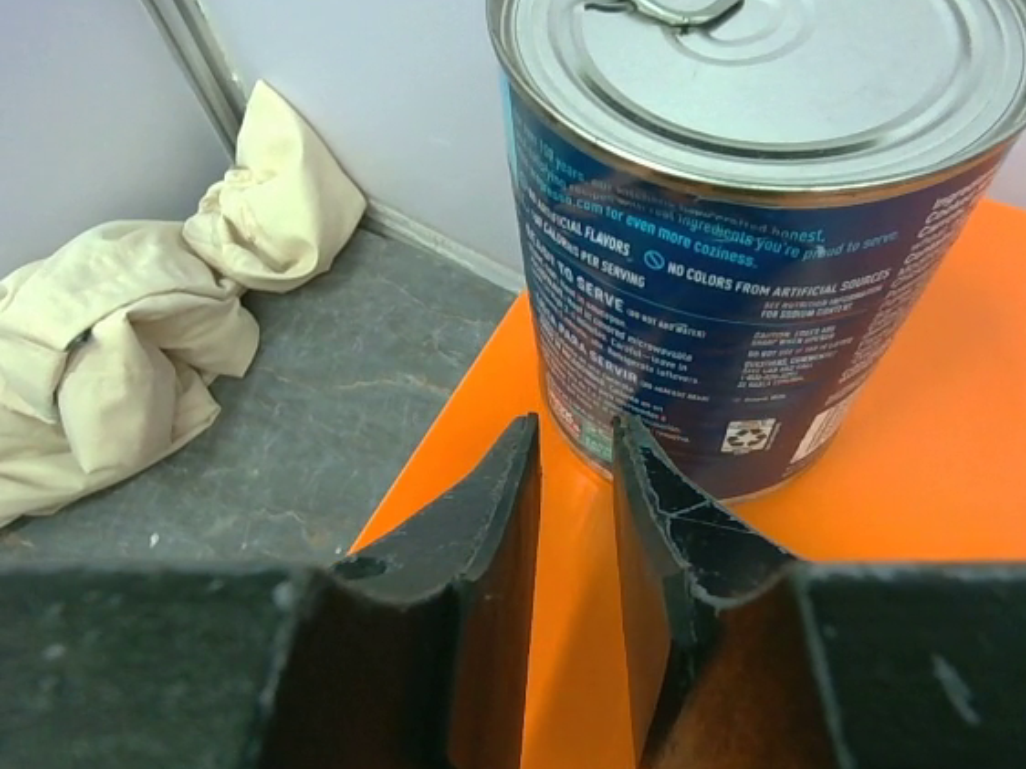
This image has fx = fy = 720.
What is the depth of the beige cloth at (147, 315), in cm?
55.5
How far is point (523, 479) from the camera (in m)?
0.110
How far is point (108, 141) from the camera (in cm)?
62.0
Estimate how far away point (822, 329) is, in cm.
11.5
